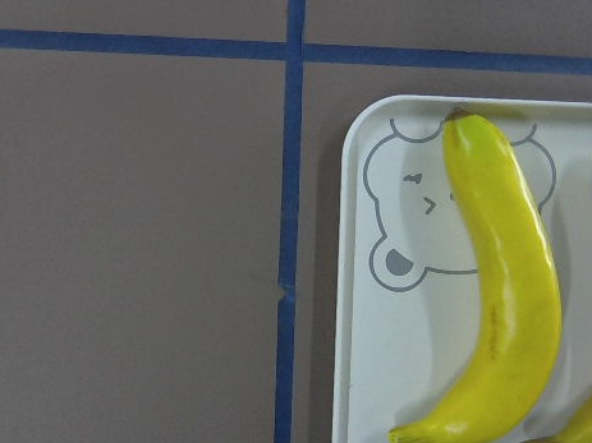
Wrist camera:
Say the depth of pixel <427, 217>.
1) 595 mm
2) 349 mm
2
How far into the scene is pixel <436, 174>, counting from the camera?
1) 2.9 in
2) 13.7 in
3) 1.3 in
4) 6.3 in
2
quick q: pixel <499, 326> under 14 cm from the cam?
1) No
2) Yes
1
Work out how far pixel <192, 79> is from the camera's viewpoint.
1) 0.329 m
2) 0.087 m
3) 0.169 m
1
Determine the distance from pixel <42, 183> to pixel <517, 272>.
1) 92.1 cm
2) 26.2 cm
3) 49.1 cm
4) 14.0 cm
2
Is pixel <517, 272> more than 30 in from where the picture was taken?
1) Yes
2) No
2
